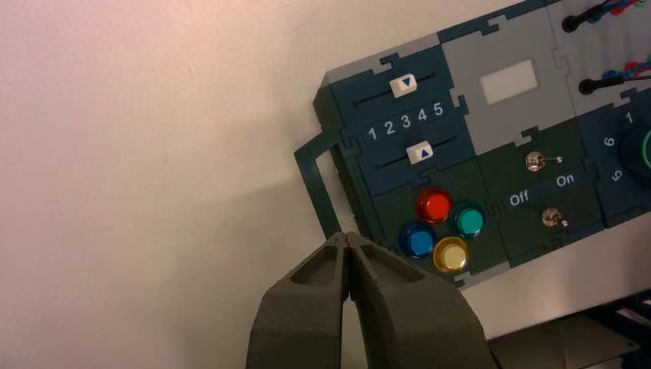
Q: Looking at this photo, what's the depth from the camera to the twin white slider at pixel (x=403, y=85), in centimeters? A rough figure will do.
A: Roughly 26 centimeters.
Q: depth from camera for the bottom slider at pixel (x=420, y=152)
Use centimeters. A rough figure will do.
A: Roughly 27 centimeters.
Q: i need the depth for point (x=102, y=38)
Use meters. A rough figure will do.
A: Roughly 0.33 meters.
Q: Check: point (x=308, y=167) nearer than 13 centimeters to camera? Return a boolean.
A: False
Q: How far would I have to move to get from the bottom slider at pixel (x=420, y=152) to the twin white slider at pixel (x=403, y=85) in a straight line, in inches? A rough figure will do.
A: Roughly 2 inches.
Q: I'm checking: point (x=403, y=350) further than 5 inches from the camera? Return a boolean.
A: False
